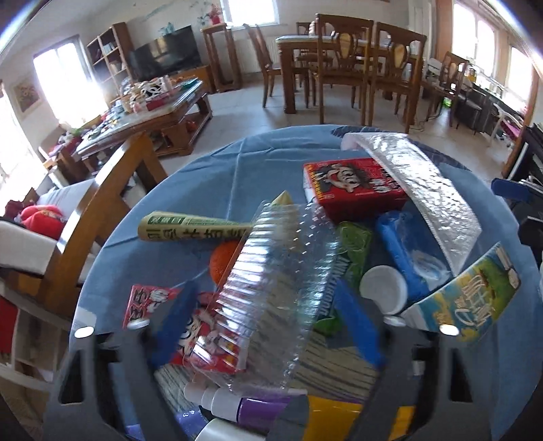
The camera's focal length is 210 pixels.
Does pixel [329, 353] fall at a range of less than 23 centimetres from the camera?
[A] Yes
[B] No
[A] Yes

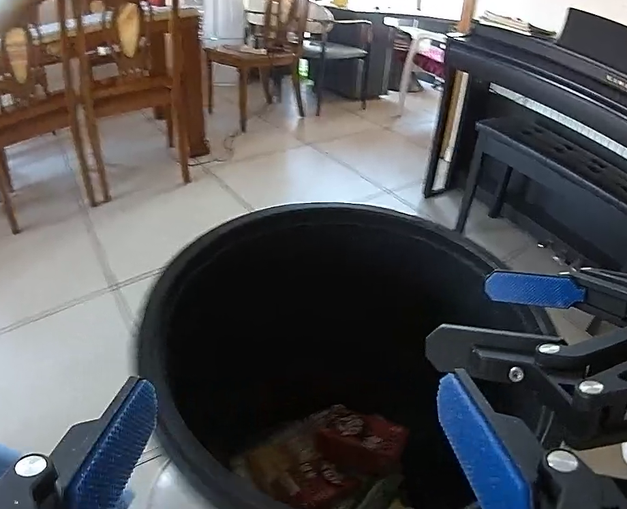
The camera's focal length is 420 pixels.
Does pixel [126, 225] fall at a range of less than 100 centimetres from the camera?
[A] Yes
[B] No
[B] No

